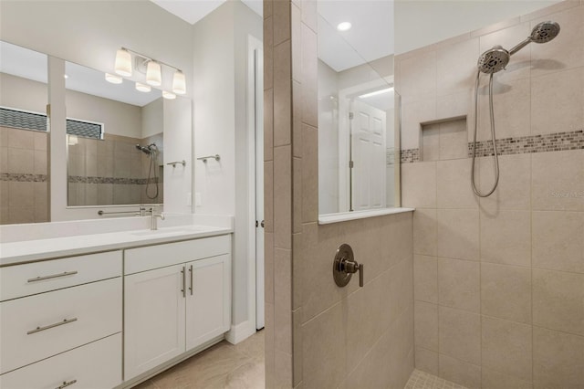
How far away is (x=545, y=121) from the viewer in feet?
4.53

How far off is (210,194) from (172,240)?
2.16 feet

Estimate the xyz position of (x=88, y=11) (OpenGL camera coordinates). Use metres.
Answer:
(-1.46, 1.32, -1.84)

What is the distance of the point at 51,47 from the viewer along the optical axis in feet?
5.52

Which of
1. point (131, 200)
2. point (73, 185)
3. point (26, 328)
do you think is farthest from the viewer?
point (131, 200)

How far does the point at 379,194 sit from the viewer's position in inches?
64.3

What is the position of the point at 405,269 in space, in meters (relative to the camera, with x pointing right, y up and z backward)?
(0.73, -0.48, -1.64)

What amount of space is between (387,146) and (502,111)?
65 centimetres

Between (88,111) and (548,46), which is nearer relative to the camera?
(548,46)

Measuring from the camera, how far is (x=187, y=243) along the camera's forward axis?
1.78 meters

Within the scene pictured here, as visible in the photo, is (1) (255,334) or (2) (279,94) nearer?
(2) (279,94)

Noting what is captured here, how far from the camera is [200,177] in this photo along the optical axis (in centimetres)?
235

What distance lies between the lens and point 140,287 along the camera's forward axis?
1.51m

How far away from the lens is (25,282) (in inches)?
44.4

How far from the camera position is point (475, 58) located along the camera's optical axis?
1.57 m

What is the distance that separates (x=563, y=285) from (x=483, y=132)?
3.02ft

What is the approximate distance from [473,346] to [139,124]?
2.90m

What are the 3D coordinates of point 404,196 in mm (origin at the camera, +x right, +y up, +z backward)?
(809, -16, -1833)

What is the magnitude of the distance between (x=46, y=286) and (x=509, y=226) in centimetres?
242

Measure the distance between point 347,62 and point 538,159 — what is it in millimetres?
1177

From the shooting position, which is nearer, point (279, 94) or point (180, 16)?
point (279, 94)

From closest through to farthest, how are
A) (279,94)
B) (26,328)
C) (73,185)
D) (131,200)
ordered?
(279,94) < (26,328) < (73,185) < (131,200)

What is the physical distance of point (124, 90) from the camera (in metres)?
2.03
